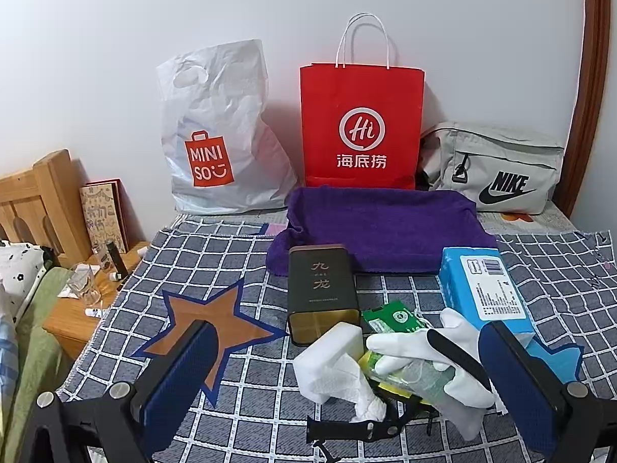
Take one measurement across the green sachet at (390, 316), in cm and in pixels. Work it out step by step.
Actual size ≈ 6.2 cm
Endpoints: (362, 316), (418, 316)
Size in the image = 418 − 362 = 56 px
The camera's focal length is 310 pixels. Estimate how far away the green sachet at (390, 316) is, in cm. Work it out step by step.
Distance from the camera = focal length × actual size / size in the image = 310 × 6.2 / 56 = 34.3 cm
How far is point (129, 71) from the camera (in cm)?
54.4
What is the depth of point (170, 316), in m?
0.368
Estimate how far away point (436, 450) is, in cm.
24.8
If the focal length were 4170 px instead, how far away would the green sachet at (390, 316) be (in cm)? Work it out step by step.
Distance from the camera = focal length × actual size / size in the image = 4170 × 6.2 / 56 = 461.7 cm
